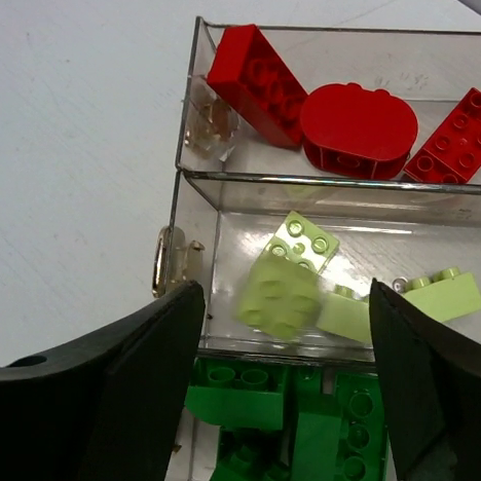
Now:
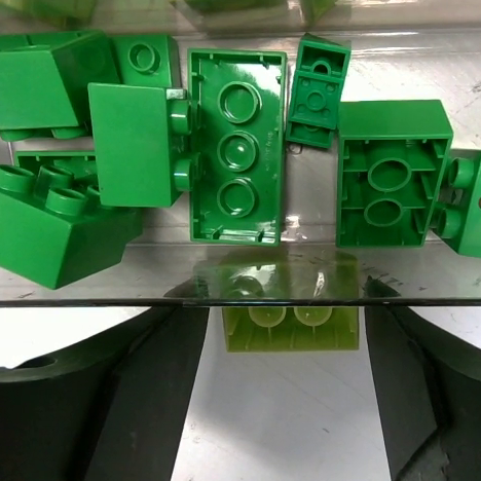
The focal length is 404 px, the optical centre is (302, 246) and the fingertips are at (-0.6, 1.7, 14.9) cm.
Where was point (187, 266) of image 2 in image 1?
out of view
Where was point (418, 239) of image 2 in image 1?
out of view
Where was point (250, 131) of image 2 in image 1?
[366, 422]
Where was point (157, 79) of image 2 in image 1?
[312, 385]
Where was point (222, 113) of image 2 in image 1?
[351, 410]
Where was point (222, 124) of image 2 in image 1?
[350, 416]
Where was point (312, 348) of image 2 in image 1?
out of view
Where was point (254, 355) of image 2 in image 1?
out of view
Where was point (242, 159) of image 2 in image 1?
[358, 440]
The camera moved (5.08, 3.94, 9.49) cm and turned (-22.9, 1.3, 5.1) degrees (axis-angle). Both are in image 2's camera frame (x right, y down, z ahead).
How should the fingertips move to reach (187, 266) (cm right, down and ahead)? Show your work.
In image 1: out of view, so can't triangulate
Depth by eye ≈ 13.3 cm
Right of the camera = (x - centre x) * depth / focal length = (187 - 302) * 13.3 / 404 = -3.8 cm
Down from the camera = (y - centre y) * depth / focal length = (266 - 246) * 13.3 / 404 = 0.7 cm
Offset = (right, down, depth) - fingertips = (-3.8, 0.7, 13.3) - (-0.6, 1.7, 14.9) = (-3.2, -1.0, -1.6) cm
Between the fingers? no
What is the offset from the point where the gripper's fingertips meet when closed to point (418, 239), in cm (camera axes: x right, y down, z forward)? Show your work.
In image 1: out of view, so can't triangulate
Depth by eye ≈ 14.4 cm
Right of the camera = (x - centre x) * depth / focal length = (418 - 302) * 14.4 / 404 = 4.1 cm
Down from the camera = (y - centre y) * depth / focal length = (239 - 246) * 14.4 / 404 = -0.2 cm
Offset = (right, down, depth) - fingertips = (4.1, -0.2, 14.4) - (-0.6, 1.7, 14.9) = (4.7, -1.9, -0.5) cm
Between the fingers? maybe
